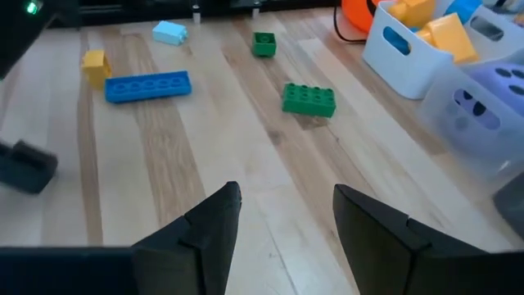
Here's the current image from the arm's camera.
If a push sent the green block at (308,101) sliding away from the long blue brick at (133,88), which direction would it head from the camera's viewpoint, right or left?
right
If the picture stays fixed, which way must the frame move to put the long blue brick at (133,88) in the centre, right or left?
left
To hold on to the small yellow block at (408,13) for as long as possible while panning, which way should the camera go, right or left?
right
